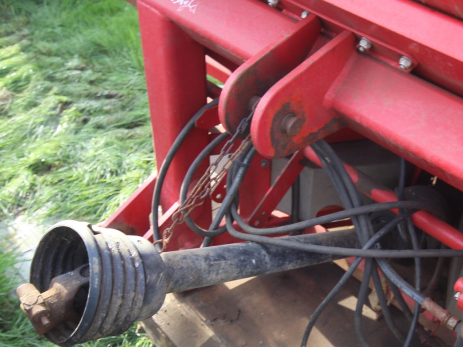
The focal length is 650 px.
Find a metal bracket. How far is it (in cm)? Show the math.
Position in the image: (302, 102)
Edge pixels: (263, 152), (351, 34)
Size in the image = sqrt((351 - 263)^2 + (152 - 34)^2) = 147 px
Real size: about 28.7 cm
Distance = focal length * real size / size in the image = 650 * 28.7 / 147 = 126.9 cm
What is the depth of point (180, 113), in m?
1.706
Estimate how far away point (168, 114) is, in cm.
170.4
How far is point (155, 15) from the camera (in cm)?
158.3
